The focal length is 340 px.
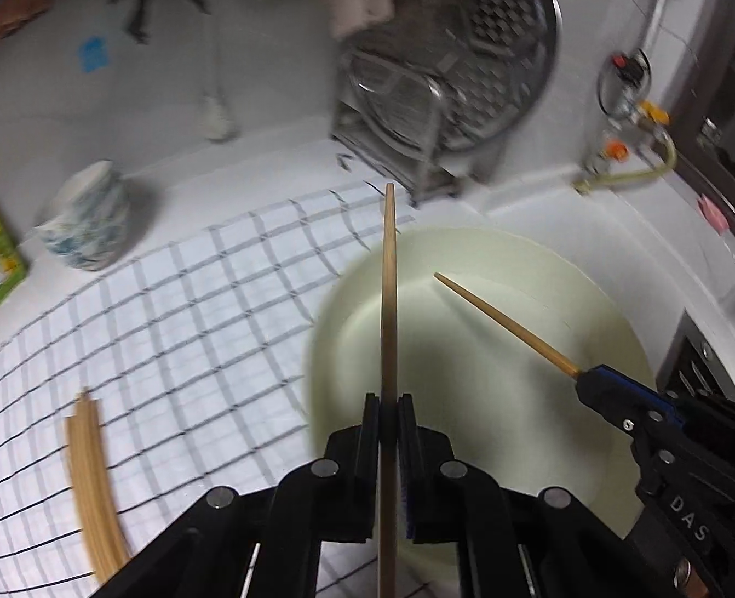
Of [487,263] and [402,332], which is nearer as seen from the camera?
[402,332]

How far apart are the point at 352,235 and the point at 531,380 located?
0.239m

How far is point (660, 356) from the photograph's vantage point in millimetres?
322

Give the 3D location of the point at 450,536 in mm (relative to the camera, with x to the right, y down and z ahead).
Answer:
(18, 54, 61)

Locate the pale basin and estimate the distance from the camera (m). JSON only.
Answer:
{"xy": [498, 292], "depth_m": 0.314}

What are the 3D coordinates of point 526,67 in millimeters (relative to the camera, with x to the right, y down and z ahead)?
(143, -220, 232)

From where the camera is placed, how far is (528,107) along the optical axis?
0.251 metres

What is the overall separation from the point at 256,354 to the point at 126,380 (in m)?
0.132

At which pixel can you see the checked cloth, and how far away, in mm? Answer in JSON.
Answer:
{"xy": [181, 336], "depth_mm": 275}

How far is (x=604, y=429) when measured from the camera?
9.17 inches

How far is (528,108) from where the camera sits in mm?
251

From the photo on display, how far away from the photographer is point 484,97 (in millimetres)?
285

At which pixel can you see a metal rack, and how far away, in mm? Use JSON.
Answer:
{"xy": [443, 89], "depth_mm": 307}

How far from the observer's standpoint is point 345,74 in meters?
0.415

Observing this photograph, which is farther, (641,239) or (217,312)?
(641,239)

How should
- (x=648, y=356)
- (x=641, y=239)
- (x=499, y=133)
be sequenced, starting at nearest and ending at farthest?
1. (x=499, y=133)
2. (x=648, y=356)
3. (x=641, y=239)

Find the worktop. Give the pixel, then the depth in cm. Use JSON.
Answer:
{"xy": [580, 215], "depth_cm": 48.4}

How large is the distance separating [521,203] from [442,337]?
1.027ft

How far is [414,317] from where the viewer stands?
11.20 inches

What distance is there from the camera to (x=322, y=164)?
463 mm

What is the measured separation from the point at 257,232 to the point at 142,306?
145mm
